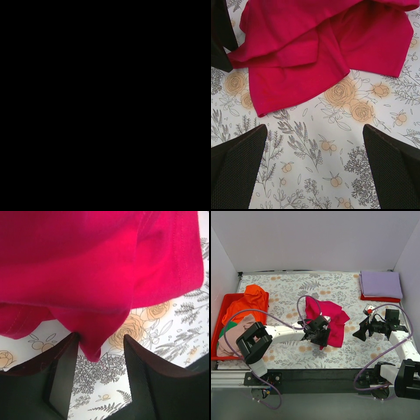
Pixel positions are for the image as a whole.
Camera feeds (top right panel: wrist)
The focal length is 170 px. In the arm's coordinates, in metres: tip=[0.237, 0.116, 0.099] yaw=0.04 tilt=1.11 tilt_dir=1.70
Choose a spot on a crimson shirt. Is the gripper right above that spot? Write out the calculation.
Crimson shirt: at (320, 48)
Where the gripper would land: (327, 135)
Gap right in the picture ~ -0.004 m
Gap up in the picture ~ 0.116 m
Picture right, in the arm's axes = (cos(yaw), sin(yaw)) = (cos(0.04), sin(0.04)) = (0.999, 0.040)
Picture up, in the arm's axes = (-sin(yaw), cos(yaw)) = (-0.040, 0.999)
Move = gap right * picture right + gap up * picture up = -0.004 * (0.999, 0.040) + 0.116 * (-0.040, 0.999) = (-0.009, 0.116) m
New position = tip + move = (0.237, 0.116) + (-0.009, 0.116) = (0.228, 0.232) m
Length of the move = sqrt((-0.009)**2 + 0.116**2) = 0.116 m
Lined up (within 0.02 m)? 0.116 >= 0.02, so no
